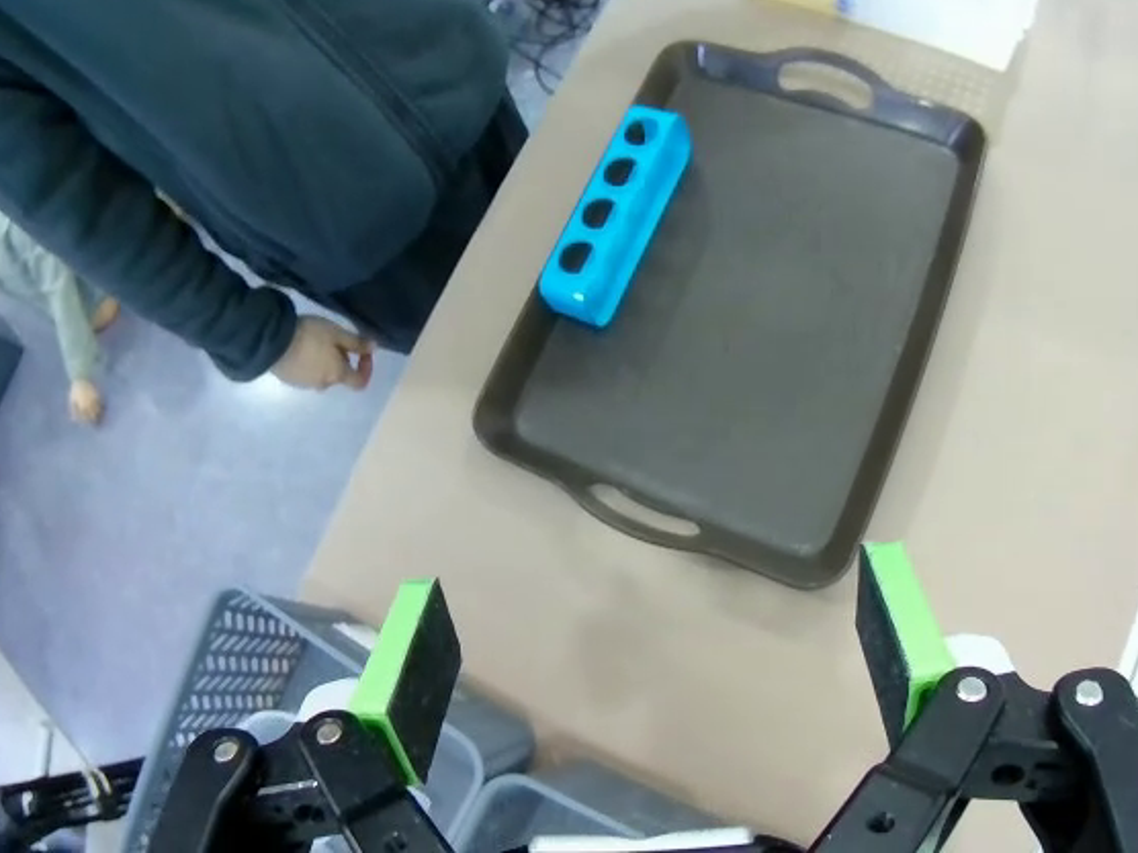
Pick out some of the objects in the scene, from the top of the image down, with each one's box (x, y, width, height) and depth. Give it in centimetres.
- dark brown serving tray: [475, 43, 512, 544]; 51.8 cm
- blue block with holes: [538, 106, 154, 221]; 52.6 cm
- gray plastic basket: [125, 591, 409, 262]; 48.6 cm
- gray plastic basket: [538, 761, 187, 76]; 39.1 cm
- gray plastic basket: [450, 775, 191, 78]; 40.2 cm

